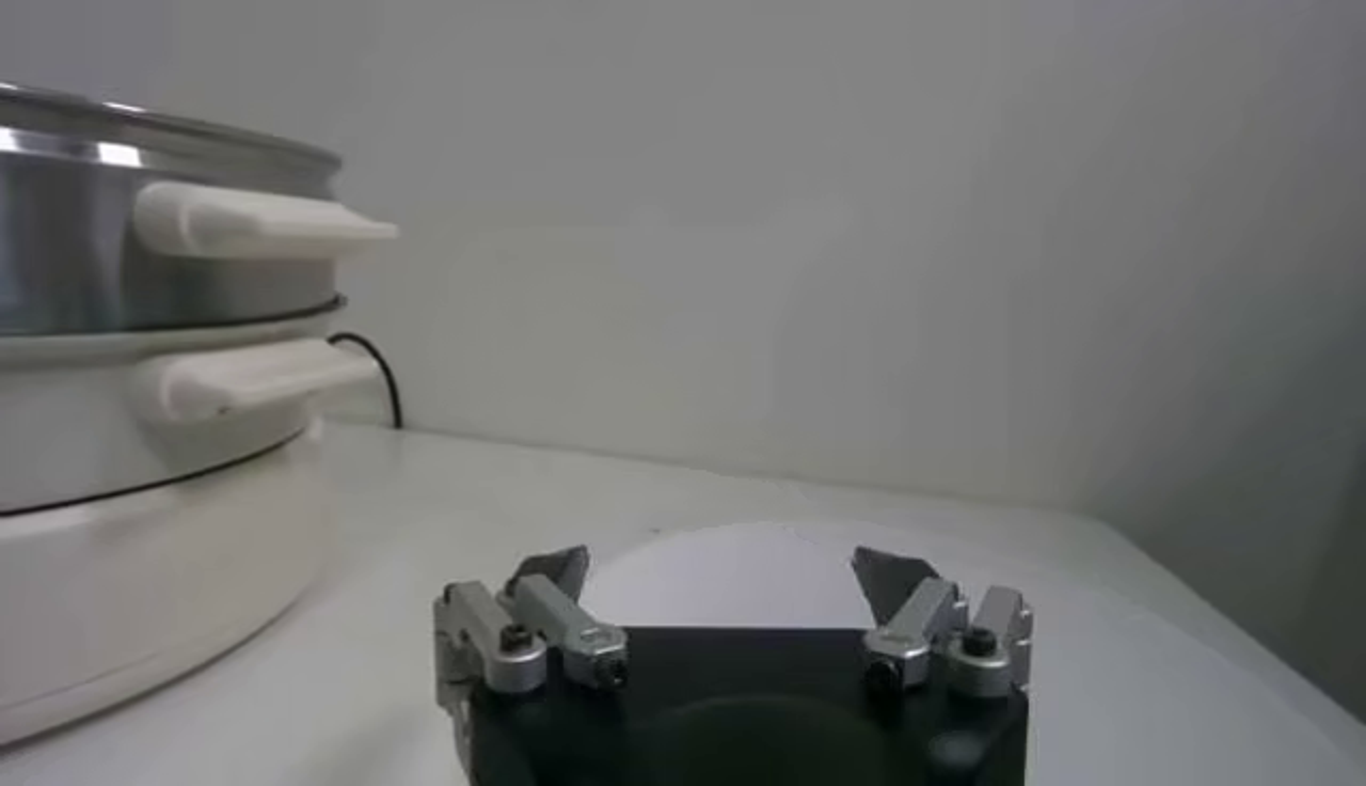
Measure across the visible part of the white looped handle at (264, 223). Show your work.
Real size ≈ 2.2 cm
Endpoints: (260, 257), (268, 195)
Size in pixels = √((268 - 260)² + (257 - 195)²) = 63 px
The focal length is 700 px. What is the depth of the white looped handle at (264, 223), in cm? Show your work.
Depth = focal length × real size / size in pixels = 700 × 2.2 / 63 = 24.4 cm
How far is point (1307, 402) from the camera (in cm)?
55.4
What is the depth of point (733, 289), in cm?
59.1
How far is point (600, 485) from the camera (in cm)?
55.3
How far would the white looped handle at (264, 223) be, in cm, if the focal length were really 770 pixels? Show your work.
Depth = focal length × real size / size in pixels = 770 × 2.2 / 63 = 26.9 cm
